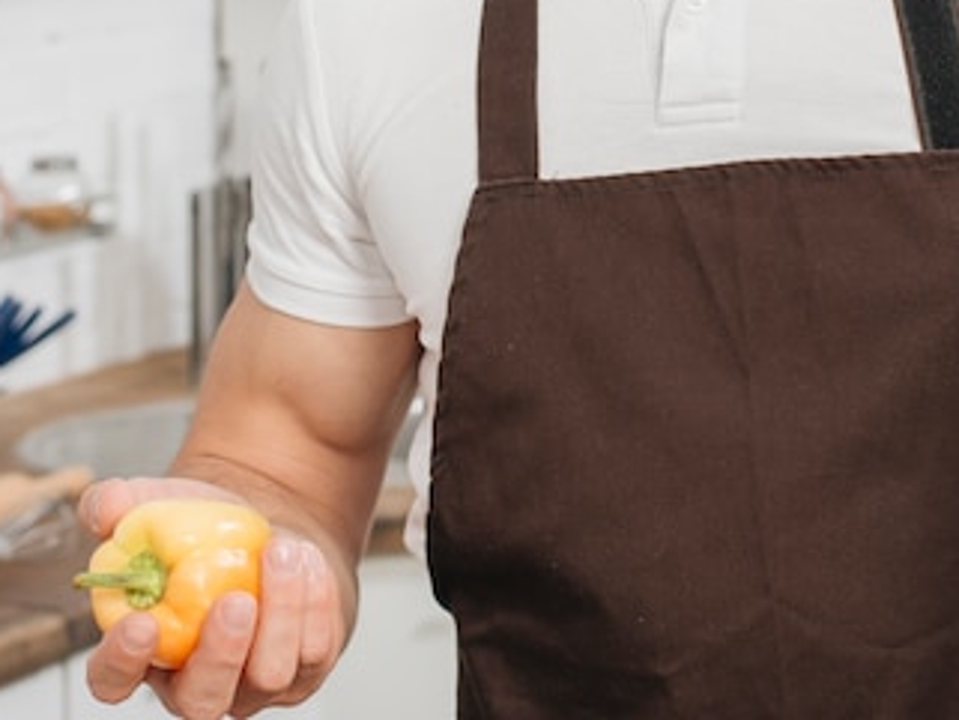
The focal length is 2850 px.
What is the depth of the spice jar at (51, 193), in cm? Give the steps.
Endpoints: (11, 196), (87, 196)
True span ≈ 7.8 cm
Apparent span = 87 − 11 = 76 px
Depth = focal length × true span / apparent span = 2850 × 7.8 / 76 = 292.5 cm
